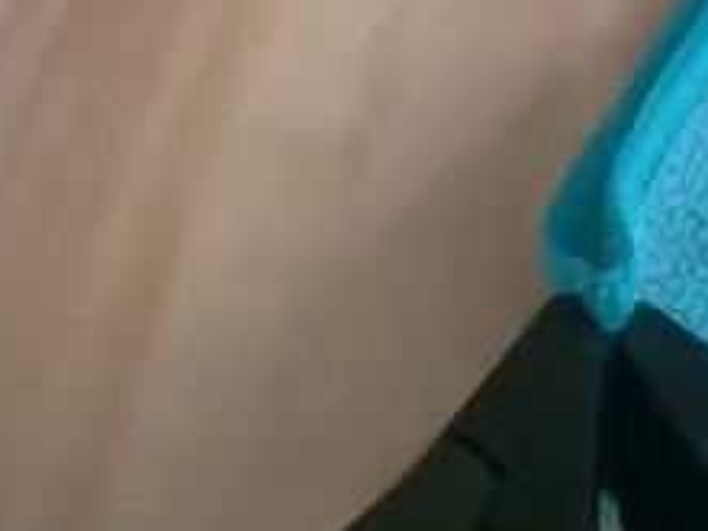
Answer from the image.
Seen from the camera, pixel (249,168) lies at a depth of 139 millimetres.
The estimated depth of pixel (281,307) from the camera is 132 millimetres.
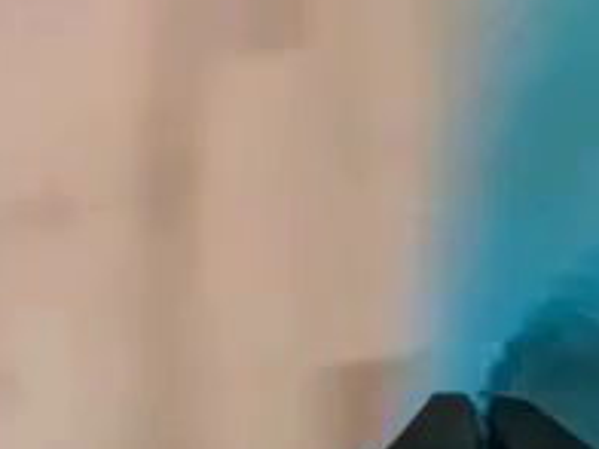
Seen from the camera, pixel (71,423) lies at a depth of 399 millimetres.
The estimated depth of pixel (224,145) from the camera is 401 millimetres.
